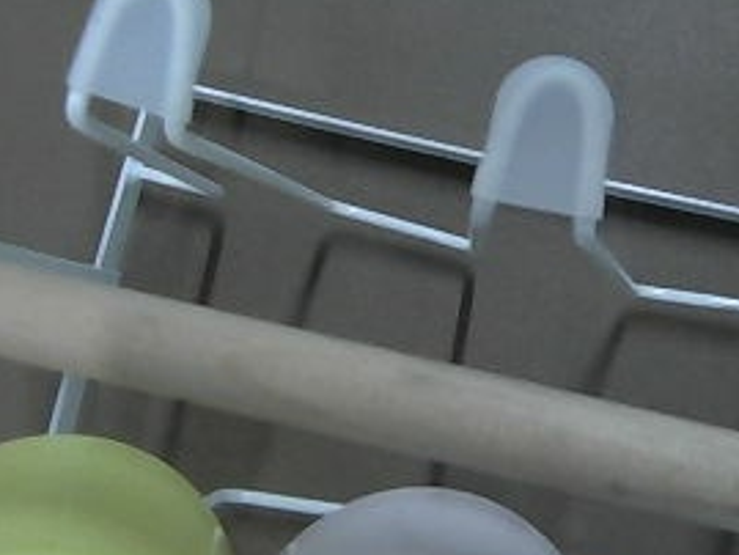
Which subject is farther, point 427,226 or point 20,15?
point 20,15

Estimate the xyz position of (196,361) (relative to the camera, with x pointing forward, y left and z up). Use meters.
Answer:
(0.187, 0.024, -0.012)

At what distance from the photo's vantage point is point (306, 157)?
36.5 centimetres

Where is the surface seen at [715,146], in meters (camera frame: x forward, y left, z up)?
(0.349, -0.097, 0.037)

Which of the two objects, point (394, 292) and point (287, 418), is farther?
point (394, 292)

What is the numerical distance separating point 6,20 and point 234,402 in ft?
0.767

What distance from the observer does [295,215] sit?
0.364 meters

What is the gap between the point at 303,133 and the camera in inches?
14.41

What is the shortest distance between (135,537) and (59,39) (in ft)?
0.653

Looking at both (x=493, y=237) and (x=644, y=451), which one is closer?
(x=644, y=451)

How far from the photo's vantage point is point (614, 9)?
35.7 centimetres

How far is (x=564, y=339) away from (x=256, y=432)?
8.8cm

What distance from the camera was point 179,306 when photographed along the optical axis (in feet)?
0.628

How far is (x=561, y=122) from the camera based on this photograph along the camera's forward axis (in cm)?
19.9

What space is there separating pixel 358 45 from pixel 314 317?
79 mm

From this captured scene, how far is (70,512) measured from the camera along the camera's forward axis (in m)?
0.227

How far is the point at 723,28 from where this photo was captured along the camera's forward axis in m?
0.351

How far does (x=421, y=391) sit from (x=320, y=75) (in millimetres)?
202

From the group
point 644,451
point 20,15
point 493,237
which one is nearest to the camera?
point 644,451

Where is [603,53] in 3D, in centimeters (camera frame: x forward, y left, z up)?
(35.6, -6.6, 6.4)

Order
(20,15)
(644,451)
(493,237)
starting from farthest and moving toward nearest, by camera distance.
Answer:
(20,15) > (493,237) > (644,451)

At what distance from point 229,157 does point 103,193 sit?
0.123 ft

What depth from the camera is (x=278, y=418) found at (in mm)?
187
